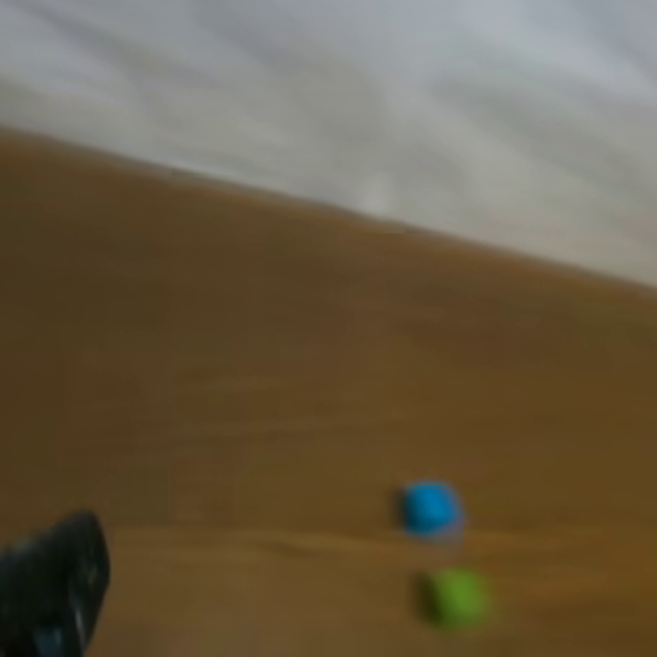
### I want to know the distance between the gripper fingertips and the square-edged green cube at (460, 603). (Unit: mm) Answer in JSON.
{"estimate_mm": 295}

